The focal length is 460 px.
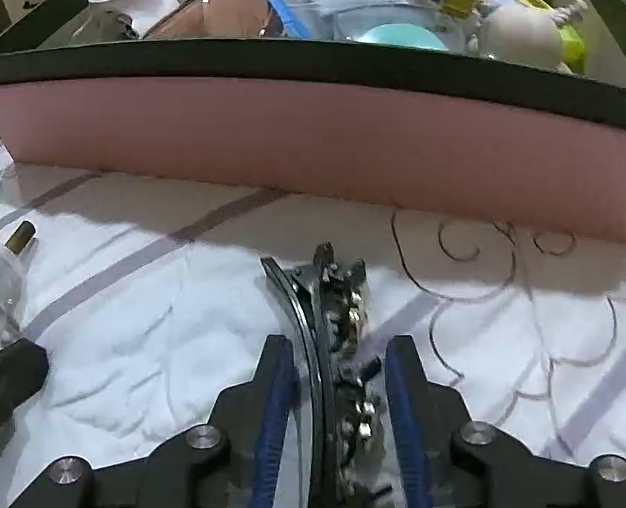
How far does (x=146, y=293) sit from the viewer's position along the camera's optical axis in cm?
13.5

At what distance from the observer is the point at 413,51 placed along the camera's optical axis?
10.6 centimetres

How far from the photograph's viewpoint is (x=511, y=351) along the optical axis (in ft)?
0.378

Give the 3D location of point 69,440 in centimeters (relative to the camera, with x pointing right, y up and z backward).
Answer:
(-6.8, -5.2, -10.7)

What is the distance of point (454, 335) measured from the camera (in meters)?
0.120

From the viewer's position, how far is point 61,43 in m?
0.193

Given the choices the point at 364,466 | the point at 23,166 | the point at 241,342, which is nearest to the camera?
the point at 364,466

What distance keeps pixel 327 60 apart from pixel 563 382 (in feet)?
0.355

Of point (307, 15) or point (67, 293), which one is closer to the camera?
point (67, 293)

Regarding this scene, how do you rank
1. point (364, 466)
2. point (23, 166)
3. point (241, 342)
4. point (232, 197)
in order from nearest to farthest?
point (364, 466), point (241, 342), point (232, 197), point (23, 166)

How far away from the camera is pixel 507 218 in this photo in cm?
14.0

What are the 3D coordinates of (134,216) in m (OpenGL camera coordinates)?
(-0.064, 0.013, -0.155)

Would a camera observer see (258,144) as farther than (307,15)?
No

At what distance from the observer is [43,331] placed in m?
0.128

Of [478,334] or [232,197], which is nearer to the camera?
[478,334]

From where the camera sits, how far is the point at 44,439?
0.106m

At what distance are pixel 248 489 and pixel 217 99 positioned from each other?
0.109 meters

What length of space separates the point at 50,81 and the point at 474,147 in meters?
0.149

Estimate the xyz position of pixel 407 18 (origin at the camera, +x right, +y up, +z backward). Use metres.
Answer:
(0.038, 0.098, -0.169)

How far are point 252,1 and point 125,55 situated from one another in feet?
0.162

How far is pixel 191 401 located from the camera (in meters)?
0.114

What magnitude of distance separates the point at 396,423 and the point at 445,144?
0.255 feet

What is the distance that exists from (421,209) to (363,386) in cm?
6.5
